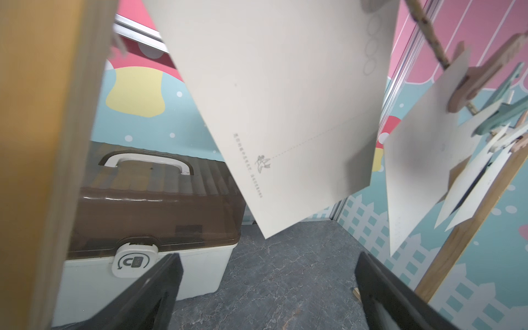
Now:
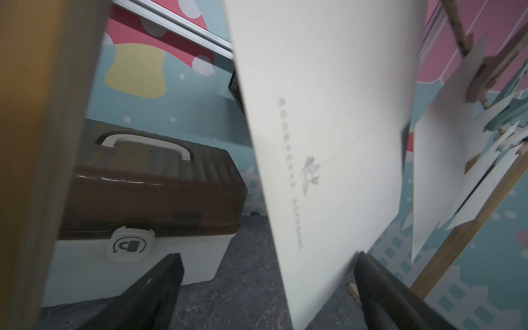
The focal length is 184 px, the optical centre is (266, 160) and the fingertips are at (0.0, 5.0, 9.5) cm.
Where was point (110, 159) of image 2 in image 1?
[113, 179]
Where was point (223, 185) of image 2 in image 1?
[223, 197]
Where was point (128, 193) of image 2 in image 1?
[131, 211]
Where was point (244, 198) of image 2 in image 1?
[243, 208]
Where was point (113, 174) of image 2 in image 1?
[116, 193]
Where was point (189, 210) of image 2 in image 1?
[190, 223]
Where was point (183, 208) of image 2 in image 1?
[184, 222]
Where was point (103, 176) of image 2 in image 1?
[106, 196]
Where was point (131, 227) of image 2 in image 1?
[135, 243]
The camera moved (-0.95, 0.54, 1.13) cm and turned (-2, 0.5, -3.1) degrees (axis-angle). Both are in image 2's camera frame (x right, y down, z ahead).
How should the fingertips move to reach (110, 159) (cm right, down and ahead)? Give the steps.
Same point in image 1: (113, 179)
Lens distortion: small
Corrected for the turn = (113, 179) rotated by (2, -0.5, 3.1) degrees = (110, 164)
Disparity in y = 164 - 159 = 5 px, too small to triangulate
Estimated depth ≈ 24.2 cm
Right of the camera = (x - centre x) · depth / focal length = (110 - 266) · 24.2 / 184 = -20.5 cm
Down from the camera = (y - centre y) · depth / focal length = (159 - 160) · 24.2 / 184 = -0.1 cm
From the fingertips = (right, down, depth) - fingertips = (-20.5, -0.1, 24.2) - (0.0, 5.0, 9.5) = (-20.5, -5.1, 14.7) cm
Between the fingers? no
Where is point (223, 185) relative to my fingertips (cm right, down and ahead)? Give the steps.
Same point in image 1: (223, 197)
Lens distortion: small
Corrected for the turn = (223, 197) rotated by (2, -0.5, 3.1) degrees = (220, 188)
Disparity in x = 220 - 223 = -3 px, too small to triangulate
Estimated depth ≈ 29.7 cm
Right of the camera ≈ -6.9 cm
Down from the camera ≈ 3.8 cm
From the fingertips = (right, down, depth) - fingertips = (-6.9, 3.8, 29.7) - (0.0, 5.0, 9.5) = (-6.9, -1.2, 20.2) cm
Between the fingers? no
